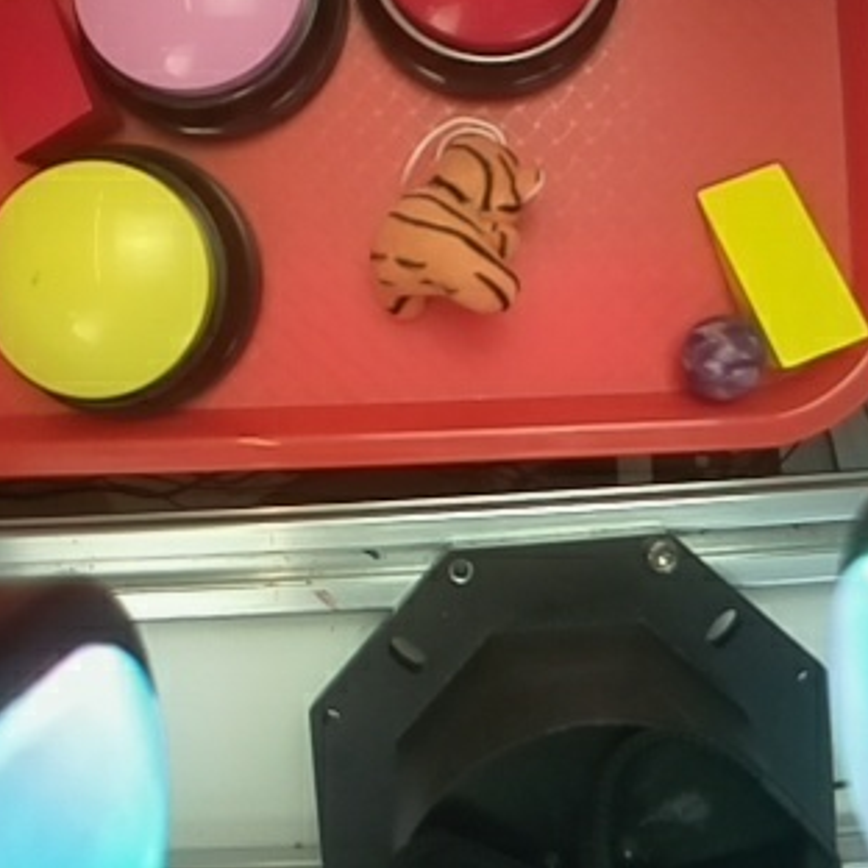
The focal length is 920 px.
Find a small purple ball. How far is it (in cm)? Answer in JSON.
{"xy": [727, 357], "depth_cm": 28.0}
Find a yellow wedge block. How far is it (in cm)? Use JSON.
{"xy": [783, 265], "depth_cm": 29.0}
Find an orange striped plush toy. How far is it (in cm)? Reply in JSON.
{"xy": [454, 243], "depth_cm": 25.7}
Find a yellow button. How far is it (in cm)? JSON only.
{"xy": [95, 276], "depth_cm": 25.7}
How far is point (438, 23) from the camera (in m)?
0.274
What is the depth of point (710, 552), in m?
0.287
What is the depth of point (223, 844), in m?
0.281
